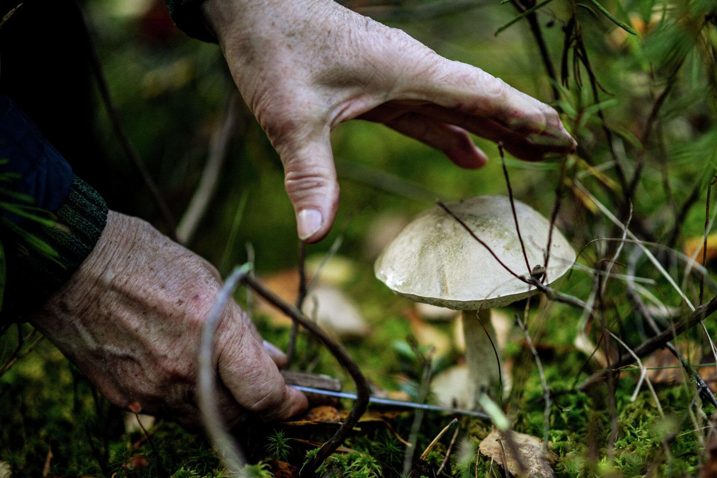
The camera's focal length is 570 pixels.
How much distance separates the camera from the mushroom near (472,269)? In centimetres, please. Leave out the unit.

22.9

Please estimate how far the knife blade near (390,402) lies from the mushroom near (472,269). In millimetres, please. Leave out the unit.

82

